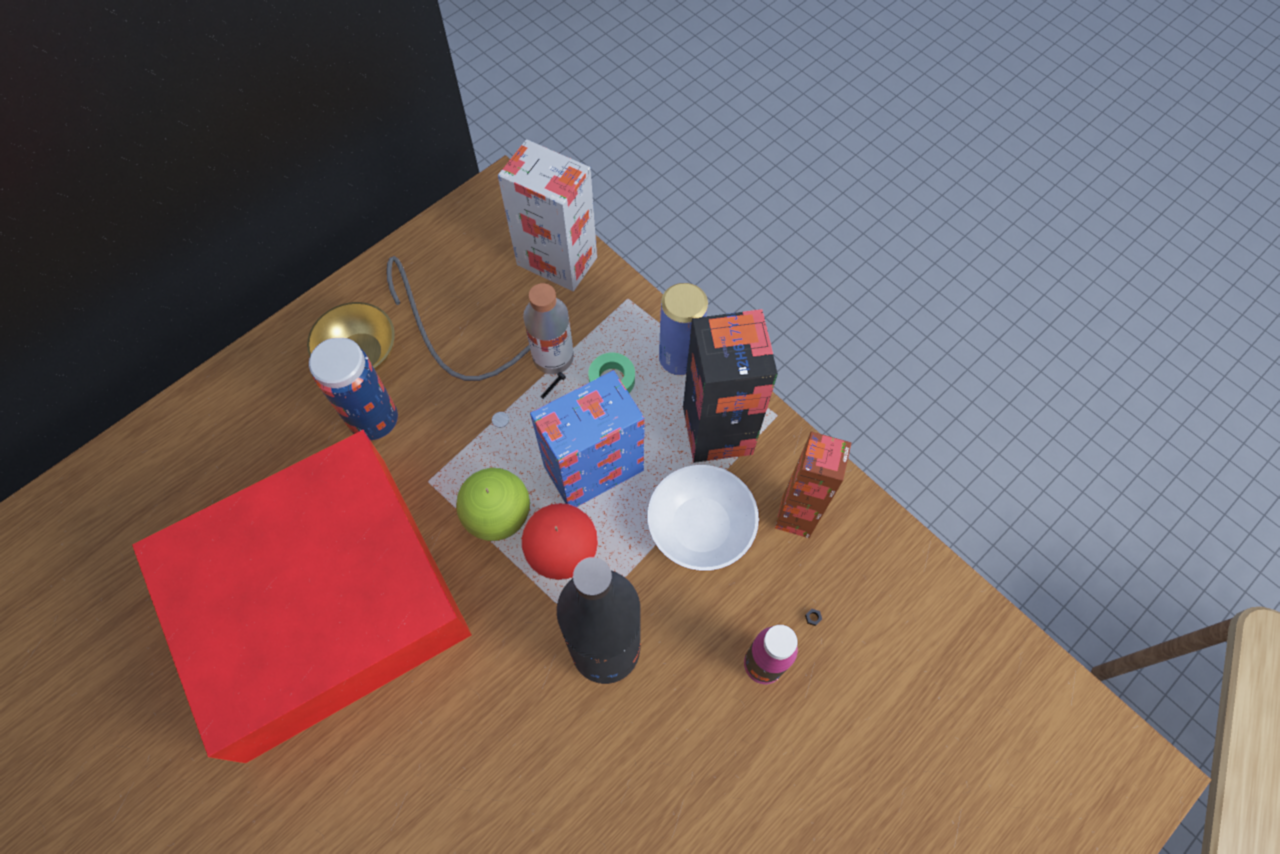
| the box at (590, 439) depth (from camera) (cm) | 89.2 |
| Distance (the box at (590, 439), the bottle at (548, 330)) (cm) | 17.4 |
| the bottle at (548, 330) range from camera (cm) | 100.1 |
